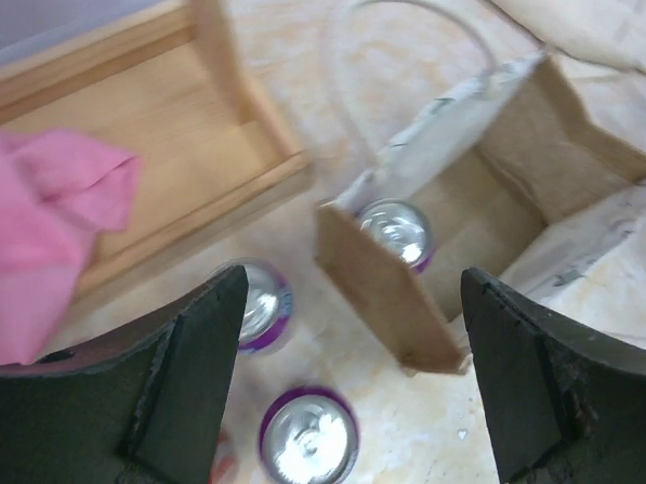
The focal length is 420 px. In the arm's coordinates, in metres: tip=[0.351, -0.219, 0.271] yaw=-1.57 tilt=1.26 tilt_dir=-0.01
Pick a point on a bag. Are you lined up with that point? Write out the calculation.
Bag: at (392, 298)
Where the gripper would land if lowered vertically: (344, 350)
Error right in the image: about 0.032 m
Error up in the image: about 0.026 m
Image right, in the arm's axes = (cos(yaw), sin(yaw)) = (cos(-1.57), sin(-1.57)) = (0.001, -1.000)
Image up, in the arm's axes = (-sin(yaw), cos(yaw)) = (1.000, 0.001)
Move = error right * image right + error up * image up = 0.032 * (0.001, -1.000) + 0.026 * (1.000, 0.001) = (0.026, -0.032) m
Target = tip + move = (0.351, -0.219) + (0.026, -0.032) = (0.377, -0.251) m
Length of the move = sqrt(0.026^2 + (-0.032)^2) = 0.041 m
Lined up (within 0.02 m)? 0.041 >= 0.02, so no
